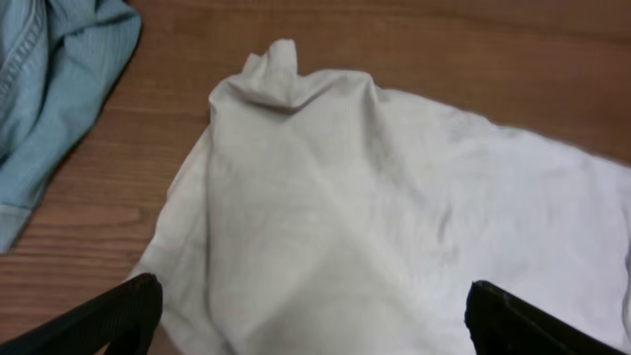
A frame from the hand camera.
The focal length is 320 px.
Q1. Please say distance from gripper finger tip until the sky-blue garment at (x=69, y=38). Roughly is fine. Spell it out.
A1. Thirty-two centimetres

